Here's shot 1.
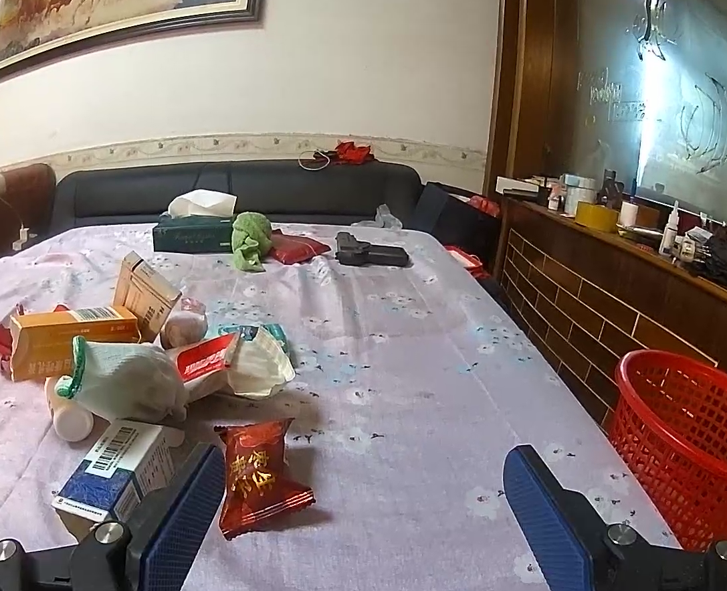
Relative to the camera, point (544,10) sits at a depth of 120.2 centimeters.
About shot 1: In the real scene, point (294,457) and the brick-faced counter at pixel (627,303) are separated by 74.1 centimeters, point to point.
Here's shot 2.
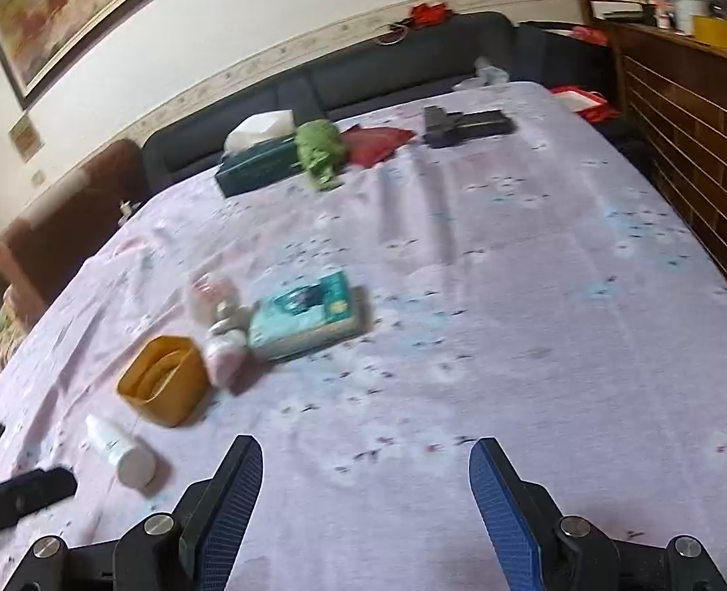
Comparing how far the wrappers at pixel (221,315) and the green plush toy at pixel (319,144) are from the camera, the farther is the green plush toy.
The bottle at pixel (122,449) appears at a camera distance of 21.6 centimeters.
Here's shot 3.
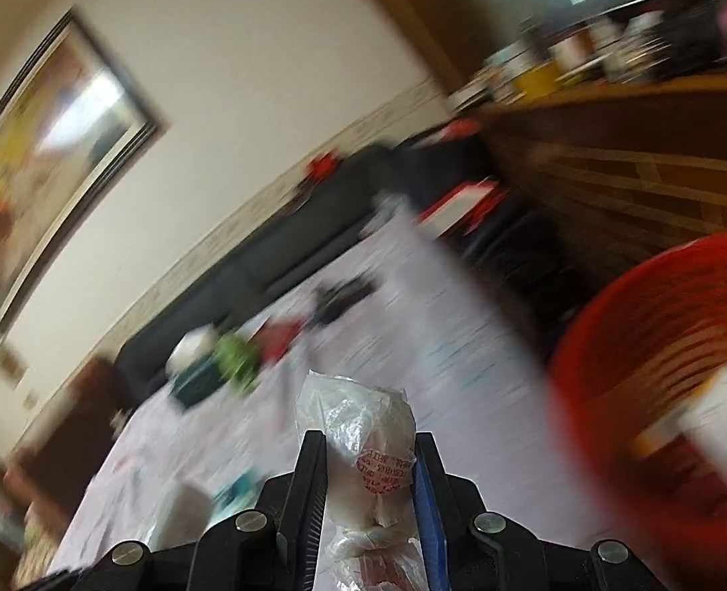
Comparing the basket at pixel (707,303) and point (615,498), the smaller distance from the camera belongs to point (615,498).
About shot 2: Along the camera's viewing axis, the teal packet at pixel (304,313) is 27.4 centimeters out.
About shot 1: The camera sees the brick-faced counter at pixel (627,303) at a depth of 70.3 centimeters.
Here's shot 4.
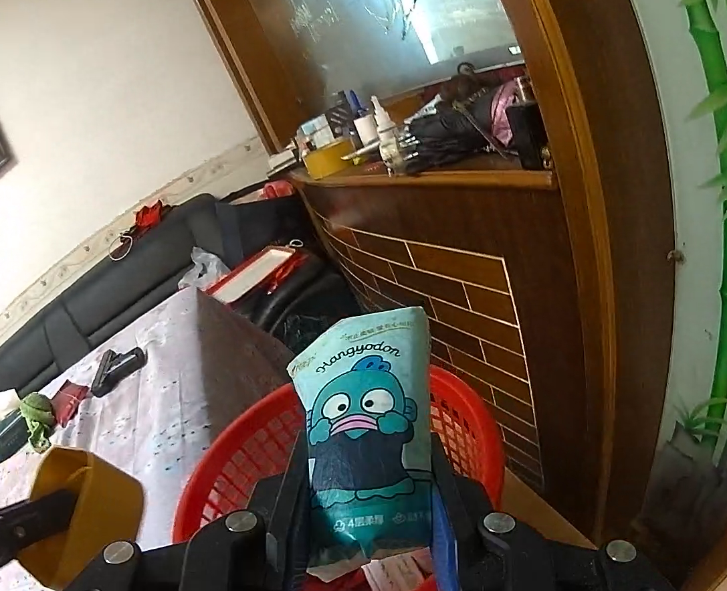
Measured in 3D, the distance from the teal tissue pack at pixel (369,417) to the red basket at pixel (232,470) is 22.5 centimeters.
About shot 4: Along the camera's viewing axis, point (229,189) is 180.7 centimeters out.
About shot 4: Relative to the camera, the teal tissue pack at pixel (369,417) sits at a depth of 9.7 centimeters.
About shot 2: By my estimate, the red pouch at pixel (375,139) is 53.8 centimeters from the camera.
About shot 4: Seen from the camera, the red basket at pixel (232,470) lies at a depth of 27.4 centimeters.
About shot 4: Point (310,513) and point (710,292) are 49.2 centimeters apart.
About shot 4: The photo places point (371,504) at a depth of 8.3 centimeters.
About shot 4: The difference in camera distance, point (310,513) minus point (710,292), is -26.2 centimeters.
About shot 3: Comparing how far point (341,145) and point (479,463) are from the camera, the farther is point (341,145).
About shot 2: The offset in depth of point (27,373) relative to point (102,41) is -113.0 centimeters.
